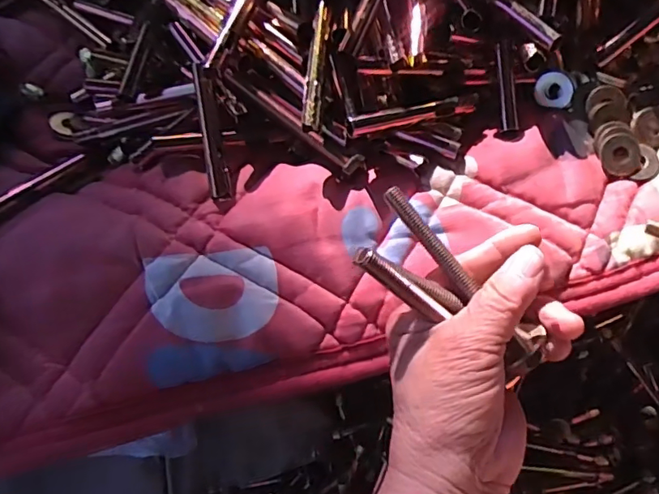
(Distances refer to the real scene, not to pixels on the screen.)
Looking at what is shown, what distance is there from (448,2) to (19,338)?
1.011 ft

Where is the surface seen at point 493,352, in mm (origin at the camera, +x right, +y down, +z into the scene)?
(70, 45, 214)

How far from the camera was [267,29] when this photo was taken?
12.64 inches

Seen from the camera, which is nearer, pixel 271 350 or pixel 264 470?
pixel 271 350

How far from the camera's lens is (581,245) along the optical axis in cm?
28.6

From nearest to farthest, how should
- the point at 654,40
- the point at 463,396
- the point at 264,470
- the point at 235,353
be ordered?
the point at 463,396
the point at 235,353
the point at 654,40
the point at 264,470

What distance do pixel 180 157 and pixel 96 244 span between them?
72 millimetres

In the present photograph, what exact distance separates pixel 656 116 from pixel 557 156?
72 millimetres

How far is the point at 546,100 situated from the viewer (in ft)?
1.037

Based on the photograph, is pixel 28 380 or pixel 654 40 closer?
pixel 28 380

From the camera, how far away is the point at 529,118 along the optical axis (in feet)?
1.004

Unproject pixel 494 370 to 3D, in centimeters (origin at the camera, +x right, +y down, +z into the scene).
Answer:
(7.0, 5.2, 21.4)

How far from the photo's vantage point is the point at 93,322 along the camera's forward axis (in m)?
0.286

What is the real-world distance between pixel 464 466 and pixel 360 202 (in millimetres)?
151

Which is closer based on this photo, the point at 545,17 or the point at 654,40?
the point at 545,17

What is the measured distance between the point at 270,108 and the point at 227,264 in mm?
97

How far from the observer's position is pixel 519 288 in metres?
0.218

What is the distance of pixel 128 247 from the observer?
0.970ft

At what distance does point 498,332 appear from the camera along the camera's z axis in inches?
8.46

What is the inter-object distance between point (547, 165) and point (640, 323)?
38.5 cm

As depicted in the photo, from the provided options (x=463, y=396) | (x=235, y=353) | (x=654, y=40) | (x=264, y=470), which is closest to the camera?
(x=463, y=396)

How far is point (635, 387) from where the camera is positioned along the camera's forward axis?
0.535 meters

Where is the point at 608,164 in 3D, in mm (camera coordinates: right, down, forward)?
(170, -50, 295)
